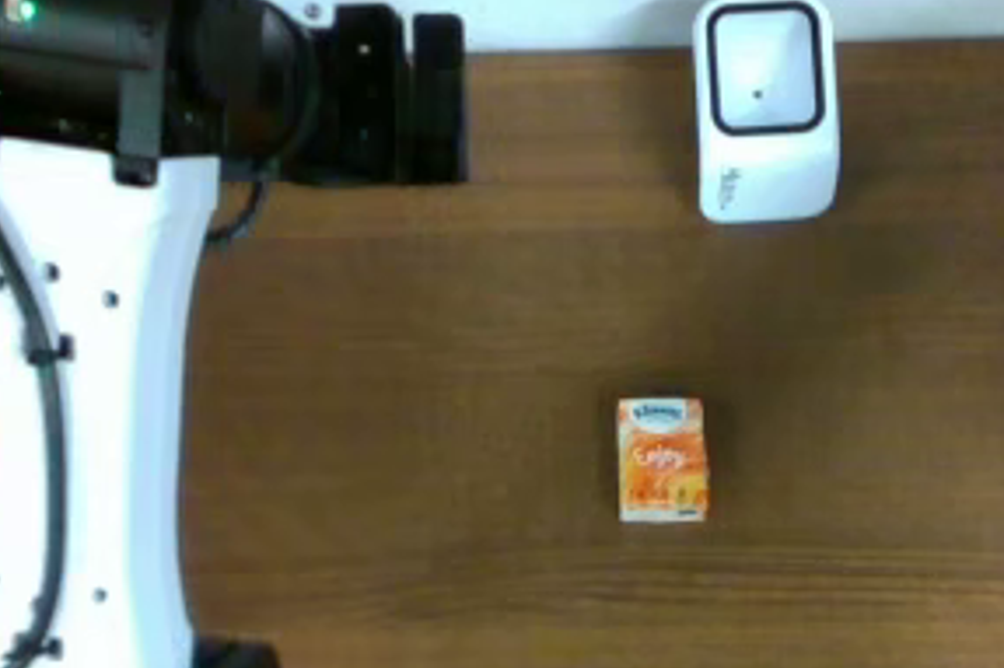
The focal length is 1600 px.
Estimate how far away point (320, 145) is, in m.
0.630
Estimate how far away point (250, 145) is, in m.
0.584
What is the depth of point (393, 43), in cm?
62.4
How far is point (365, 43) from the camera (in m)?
0.626
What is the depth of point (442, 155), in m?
0.646
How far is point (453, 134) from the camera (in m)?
0.645
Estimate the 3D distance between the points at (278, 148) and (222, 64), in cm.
11.9
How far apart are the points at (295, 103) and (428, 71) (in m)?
0.076
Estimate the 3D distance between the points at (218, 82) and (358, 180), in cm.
15.5
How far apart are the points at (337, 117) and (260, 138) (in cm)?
5.5
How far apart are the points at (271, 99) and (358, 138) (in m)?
0.067
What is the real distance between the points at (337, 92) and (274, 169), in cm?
4.1
